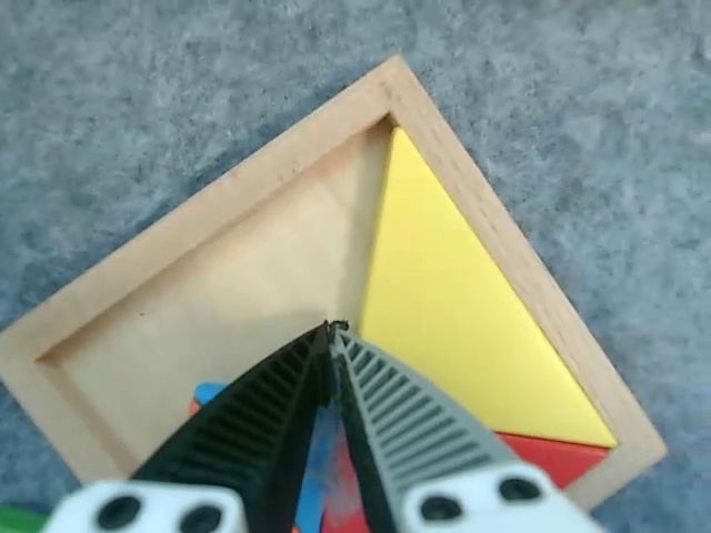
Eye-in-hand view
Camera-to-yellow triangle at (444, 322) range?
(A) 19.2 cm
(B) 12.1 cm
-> B
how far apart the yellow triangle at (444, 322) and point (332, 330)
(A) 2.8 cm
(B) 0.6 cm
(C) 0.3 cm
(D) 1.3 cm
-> A
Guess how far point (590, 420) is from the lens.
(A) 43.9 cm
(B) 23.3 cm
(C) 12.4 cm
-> C
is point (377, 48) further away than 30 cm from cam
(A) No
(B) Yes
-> A
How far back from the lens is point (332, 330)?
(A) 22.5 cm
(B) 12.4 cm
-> B
